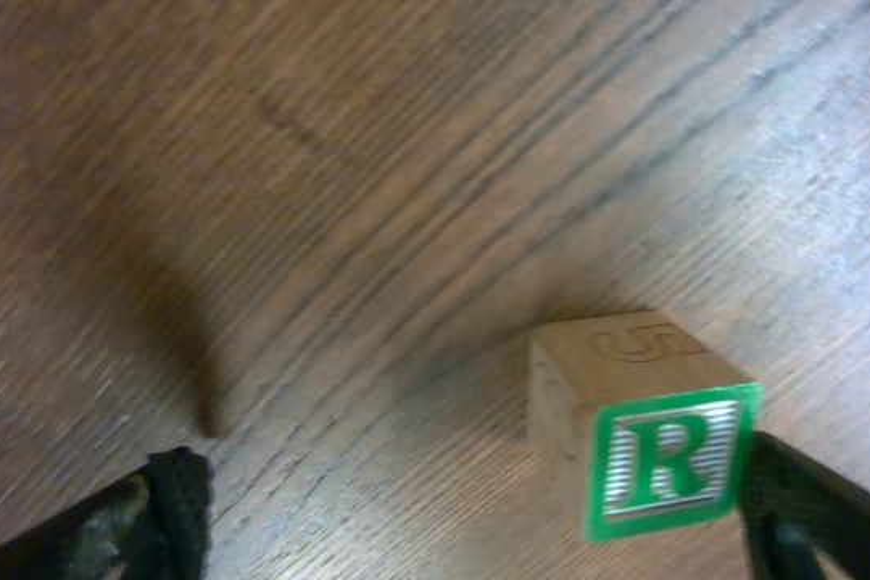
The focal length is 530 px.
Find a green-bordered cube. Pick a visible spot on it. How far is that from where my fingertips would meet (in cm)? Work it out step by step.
Where the fingertips would meet: at (451, 475), depth ≈ 9.5 cm
Green-bordered cube: at (643, 405), depth ≈ 8.4 cm
Forward = object depth − fingertip depth = 8.4 − 9.5 = -1.1 cm
Right of the fingertips ≈ 3.1 cm
Down from the fingertips ≈ -1.5 cm
Total distance = √(forward² + right² + down²) = √((-1.1)² + 3.1² + (-1.5)²) = 3.6 cm
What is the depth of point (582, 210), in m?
0.102
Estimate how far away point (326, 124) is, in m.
0.088
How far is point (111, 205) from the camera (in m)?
0.086
